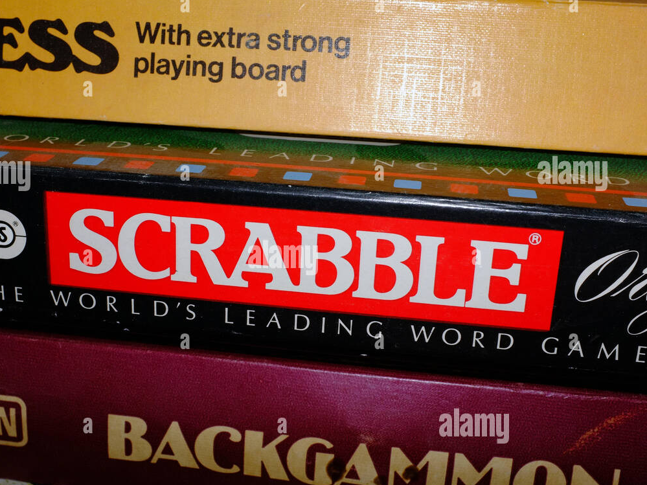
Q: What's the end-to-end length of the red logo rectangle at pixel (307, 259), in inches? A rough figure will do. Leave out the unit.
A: 5
